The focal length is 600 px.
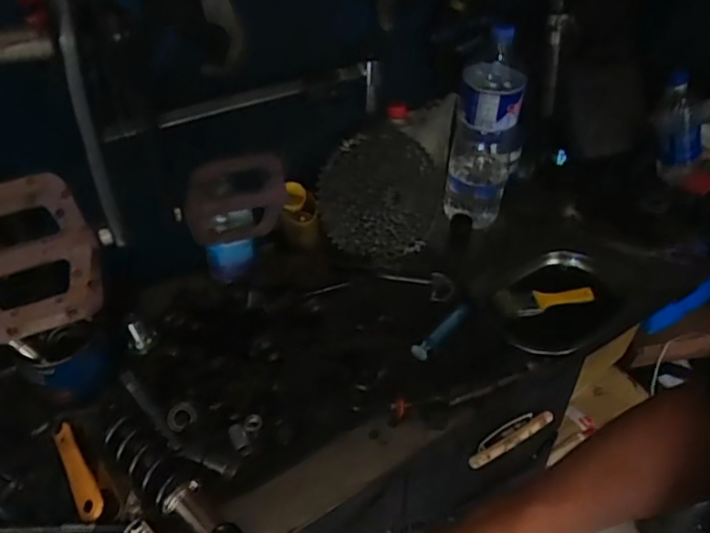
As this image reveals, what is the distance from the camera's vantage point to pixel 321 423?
0.69m

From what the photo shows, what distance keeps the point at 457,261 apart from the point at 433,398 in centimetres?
26.1

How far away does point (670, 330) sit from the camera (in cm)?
116.3

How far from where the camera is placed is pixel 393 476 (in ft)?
2.17

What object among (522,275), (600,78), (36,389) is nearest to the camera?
(36,389)

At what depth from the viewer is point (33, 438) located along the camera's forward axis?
67.4 centimetres

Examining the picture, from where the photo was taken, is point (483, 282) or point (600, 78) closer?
point (483, 282)

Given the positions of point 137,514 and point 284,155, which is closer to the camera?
point 137,514

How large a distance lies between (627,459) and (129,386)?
548 millimetres

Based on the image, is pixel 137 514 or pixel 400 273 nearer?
pixel 137 514

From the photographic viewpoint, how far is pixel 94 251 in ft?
1.44

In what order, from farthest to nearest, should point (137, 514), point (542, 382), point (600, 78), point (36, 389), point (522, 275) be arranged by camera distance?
1. point (600, 78)
2. point (522, 275)
3. point (542, 382)
4. point (36, 389)
5. point (137, 514)

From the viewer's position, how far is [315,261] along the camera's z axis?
33.97 inches

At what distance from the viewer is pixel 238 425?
0.68 meters

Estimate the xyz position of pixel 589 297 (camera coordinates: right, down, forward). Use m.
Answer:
(0.329, 0.043, 0.836)

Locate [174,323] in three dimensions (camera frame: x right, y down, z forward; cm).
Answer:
(-23.5, 7.4, 77.8)

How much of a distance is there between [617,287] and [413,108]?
413mm

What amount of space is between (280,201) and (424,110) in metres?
0.46

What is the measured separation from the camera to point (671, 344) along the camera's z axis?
1213 mm

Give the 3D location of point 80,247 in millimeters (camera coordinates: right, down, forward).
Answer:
(-199, -14, 434)

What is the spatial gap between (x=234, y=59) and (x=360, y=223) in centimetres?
28.3

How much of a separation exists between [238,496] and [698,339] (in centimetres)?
99.8

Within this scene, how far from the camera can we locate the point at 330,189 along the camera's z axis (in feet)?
2.88
